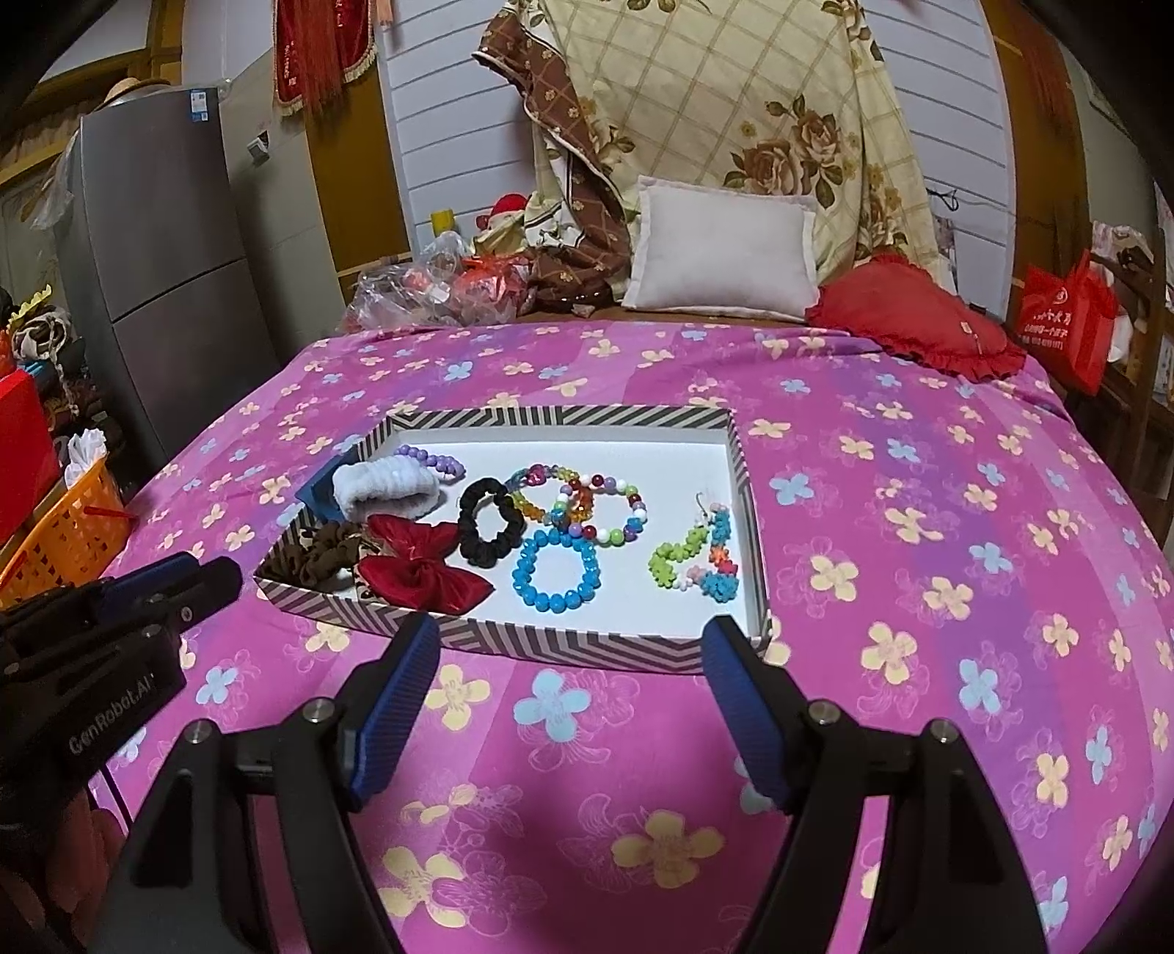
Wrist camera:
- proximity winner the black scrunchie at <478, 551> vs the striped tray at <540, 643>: striped tray
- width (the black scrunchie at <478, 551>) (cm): 4.7
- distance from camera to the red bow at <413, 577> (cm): 25.8
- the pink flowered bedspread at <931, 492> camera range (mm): 292
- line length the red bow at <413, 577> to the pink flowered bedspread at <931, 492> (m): 0.411
